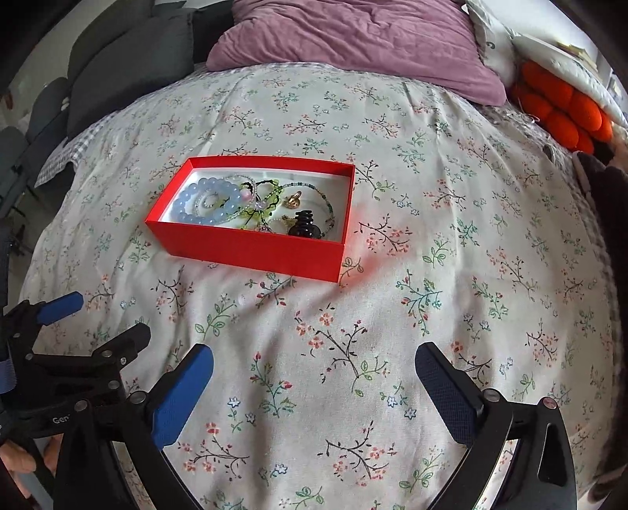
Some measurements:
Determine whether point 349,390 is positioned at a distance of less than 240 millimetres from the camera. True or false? true
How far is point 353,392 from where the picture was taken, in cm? 16.3 centimetres from the camera.
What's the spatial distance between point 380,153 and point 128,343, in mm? My estimate is 328 millimetres.
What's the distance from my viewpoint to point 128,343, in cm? 11.5 centimetres.
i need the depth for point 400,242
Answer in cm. Maybe 22.2 centimetres.
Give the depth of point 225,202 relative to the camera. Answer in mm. Somewhere near 203 millimetres.
